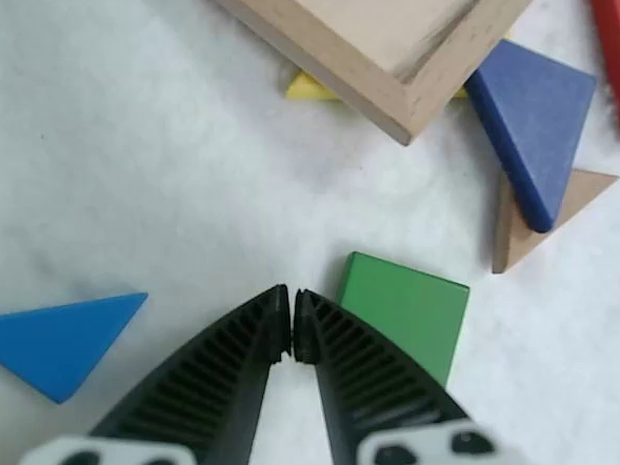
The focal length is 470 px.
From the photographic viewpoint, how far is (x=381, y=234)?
5.57 inches

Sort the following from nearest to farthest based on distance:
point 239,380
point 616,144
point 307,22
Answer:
point 239,380 < point 307,22 < point 616,144

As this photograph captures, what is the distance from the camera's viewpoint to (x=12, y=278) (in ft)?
0.43

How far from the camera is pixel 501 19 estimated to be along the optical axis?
0.402 feet

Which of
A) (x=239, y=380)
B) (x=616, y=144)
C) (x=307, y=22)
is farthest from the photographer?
(x=616, y=144)

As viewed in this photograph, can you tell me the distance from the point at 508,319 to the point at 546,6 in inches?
3.97

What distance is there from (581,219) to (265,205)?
9.8cm

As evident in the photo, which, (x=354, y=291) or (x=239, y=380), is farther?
(x=354, y=291)

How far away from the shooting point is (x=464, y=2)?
138 millimetres

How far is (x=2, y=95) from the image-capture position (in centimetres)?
13.7

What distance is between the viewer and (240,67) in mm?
143

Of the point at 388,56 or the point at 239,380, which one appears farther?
the point at 388,56

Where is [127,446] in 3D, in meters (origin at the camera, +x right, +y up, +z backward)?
(-0.028, -0.033, -0.073)

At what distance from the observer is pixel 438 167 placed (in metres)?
0.14

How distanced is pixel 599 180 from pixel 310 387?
0.11 meters

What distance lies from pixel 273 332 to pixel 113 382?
0.05 metres

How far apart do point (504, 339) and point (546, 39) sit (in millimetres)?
96

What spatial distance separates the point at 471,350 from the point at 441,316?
19 millimetres

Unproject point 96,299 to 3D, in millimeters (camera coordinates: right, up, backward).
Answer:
(-59, -19, -133)

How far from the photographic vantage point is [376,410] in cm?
8.5

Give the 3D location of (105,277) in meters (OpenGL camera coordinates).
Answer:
(-0.057, -0.013, -0.134)

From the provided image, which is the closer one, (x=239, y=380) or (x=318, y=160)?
(x=239, y=380)

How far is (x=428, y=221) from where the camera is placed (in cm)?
14.3
